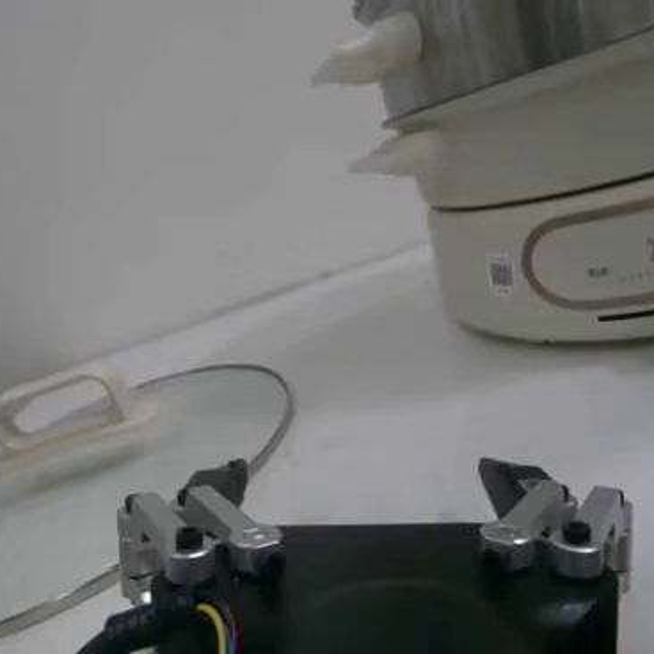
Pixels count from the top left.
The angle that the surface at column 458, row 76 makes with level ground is 88°.
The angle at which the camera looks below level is 17°.
